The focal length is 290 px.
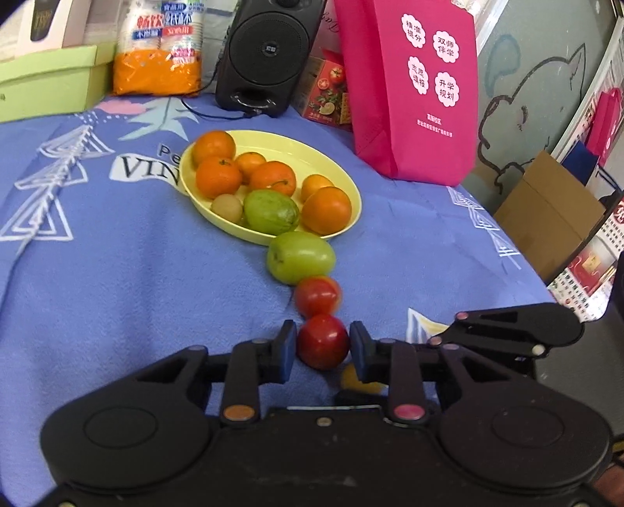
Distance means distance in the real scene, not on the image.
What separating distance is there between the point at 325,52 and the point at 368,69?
0.351 ft

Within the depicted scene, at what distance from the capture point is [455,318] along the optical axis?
16.8cm

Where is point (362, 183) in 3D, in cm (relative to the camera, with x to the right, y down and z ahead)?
(5.2, -9.7, 36.6)

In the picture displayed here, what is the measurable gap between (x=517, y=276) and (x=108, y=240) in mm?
486

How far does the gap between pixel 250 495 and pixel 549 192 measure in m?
1.20

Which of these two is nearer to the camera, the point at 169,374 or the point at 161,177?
the point at 169,374

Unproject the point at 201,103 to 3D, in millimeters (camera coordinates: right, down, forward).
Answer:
(-184, -234, 368)

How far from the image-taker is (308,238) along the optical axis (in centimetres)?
19.5

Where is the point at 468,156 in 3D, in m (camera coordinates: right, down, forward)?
(0.303, -0.209, 0.520)

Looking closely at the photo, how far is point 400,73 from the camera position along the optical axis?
36.6 centimetres

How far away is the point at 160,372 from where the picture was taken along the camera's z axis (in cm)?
7.4

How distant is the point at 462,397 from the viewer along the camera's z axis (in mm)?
61

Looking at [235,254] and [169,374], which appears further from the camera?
[235,254]

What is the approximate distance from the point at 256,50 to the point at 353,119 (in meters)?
0.18

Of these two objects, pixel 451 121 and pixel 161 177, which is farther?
pixel 451 121

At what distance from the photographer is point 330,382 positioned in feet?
0.51

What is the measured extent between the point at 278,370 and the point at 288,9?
0.44 meters

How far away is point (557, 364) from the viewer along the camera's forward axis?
11.0 cm

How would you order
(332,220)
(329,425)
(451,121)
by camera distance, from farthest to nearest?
(451,121) > (332,220) > (329,425)

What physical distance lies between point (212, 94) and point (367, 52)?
269 millimetres

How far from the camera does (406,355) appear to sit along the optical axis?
90 millimetres

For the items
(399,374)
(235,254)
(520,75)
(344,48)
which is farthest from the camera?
(520,75)

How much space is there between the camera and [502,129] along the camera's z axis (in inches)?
30.97
